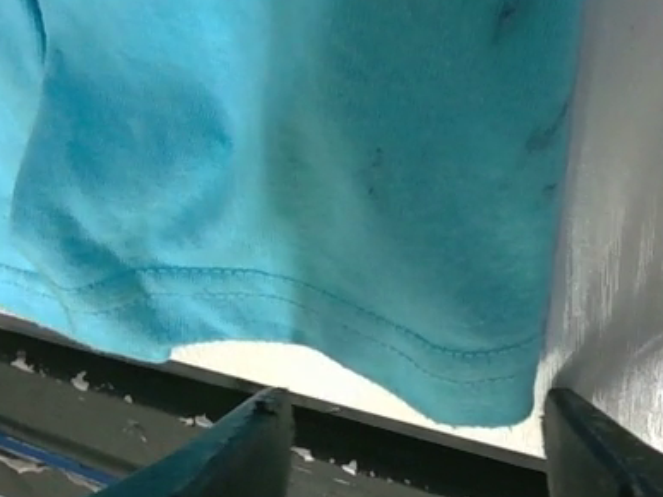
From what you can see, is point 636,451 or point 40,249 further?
point 40,249

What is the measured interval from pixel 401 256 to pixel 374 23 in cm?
4.1

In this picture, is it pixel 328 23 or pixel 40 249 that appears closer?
pixel 328 23

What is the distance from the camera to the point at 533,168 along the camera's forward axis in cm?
11.1

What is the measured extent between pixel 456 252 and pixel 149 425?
152mm

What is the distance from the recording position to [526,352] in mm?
135

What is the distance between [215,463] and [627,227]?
7.0cm

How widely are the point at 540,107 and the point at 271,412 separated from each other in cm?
6.8

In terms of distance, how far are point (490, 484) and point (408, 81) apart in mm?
113

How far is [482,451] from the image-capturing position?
0.597ft

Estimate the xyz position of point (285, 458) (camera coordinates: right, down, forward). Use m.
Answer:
(-0.009, 0.040, 0.142)

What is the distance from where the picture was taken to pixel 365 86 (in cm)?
11.3

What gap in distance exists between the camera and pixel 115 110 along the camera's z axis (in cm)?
14.3

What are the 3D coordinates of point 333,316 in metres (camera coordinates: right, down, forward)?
(0.001, 0.013, 0.147)

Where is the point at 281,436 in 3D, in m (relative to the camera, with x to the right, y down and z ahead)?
(-0.009, 0.035, 0.138)

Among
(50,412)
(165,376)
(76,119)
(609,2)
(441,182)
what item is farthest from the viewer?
(50,412)

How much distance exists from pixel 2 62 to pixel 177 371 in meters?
0.104

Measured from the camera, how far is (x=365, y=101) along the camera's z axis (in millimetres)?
115

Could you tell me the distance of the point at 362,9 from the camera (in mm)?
106

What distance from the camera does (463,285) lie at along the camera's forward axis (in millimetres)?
129

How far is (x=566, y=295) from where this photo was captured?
0.124 m

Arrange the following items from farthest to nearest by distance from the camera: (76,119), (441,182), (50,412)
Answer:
(50,412)
(76,119)
(441,182)
